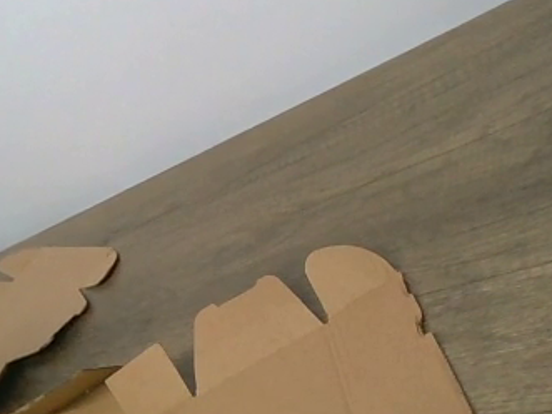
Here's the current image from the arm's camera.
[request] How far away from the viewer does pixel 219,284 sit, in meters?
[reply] 0.463 meters
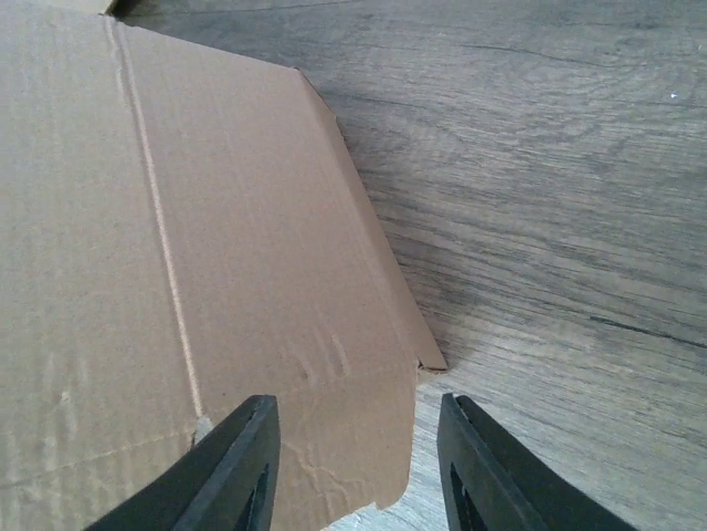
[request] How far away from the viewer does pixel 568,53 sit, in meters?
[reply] 0.237 meters
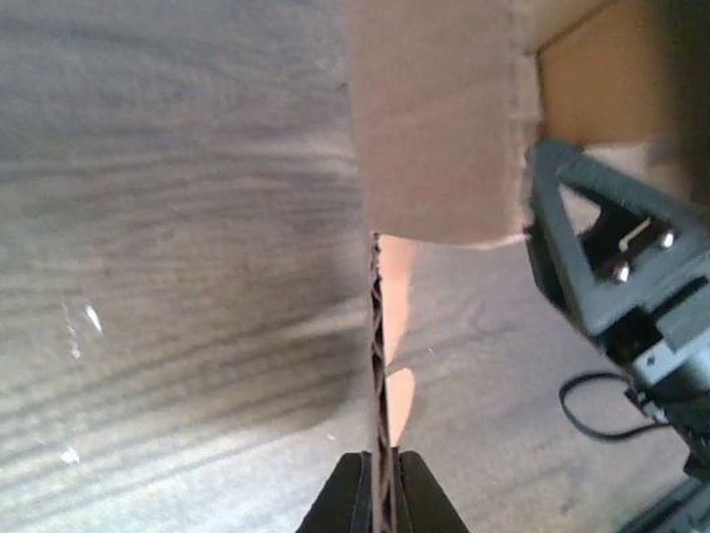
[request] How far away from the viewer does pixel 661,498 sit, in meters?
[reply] 0.466 meters
